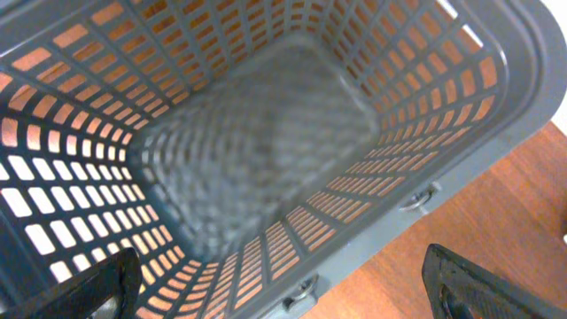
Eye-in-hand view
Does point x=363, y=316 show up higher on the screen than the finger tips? no
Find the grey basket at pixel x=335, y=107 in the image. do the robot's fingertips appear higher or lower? lower
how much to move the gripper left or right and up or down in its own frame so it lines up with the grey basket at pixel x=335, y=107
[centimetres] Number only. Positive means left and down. (-8.1, 5.6)
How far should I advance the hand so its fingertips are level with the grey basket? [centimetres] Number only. 38.3
